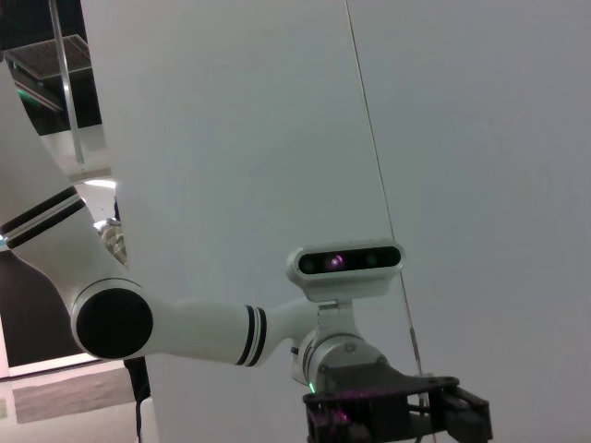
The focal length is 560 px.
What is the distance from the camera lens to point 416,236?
0.814 metres

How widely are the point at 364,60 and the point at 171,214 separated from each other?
0.367 m

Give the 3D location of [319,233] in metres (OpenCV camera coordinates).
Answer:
(0.027, 0.016, 0.822)

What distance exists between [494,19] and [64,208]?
0.660 meters

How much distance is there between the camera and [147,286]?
0.830m

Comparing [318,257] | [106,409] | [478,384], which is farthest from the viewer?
[106,409]

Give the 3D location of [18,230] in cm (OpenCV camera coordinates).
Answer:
(-23.2, 0.6, 46.2)

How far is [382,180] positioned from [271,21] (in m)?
0.290

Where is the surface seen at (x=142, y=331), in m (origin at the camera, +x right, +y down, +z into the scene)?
(-0.141, 0.097, 0.498)

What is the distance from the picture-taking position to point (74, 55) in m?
3.628

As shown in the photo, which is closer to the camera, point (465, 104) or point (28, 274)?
point (465, 104)

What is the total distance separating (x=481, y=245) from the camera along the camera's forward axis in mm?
809

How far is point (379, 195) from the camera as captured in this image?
0.820 meters

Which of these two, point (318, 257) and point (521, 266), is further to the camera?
point (521, 266)

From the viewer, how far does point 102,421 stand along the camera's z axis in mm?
3268

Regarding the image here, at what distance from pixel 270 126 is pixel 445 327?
1.273 ft

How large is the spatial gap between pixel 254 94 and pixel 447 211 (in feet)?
1.093

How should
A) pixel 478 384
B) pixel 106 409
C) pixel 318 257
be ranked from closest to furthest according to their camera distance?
pixel 318 257
pixel 478 384
pixel 106 409

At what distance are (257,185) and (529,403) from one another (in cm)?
49.5

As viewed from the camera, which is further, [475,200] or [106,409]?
[106,409]

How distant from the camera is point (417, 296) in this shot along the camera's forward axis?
2.655 ft

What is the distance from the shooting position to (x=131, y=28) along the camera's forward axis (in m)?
0.850

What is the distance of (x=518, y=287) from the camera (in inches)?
31.60
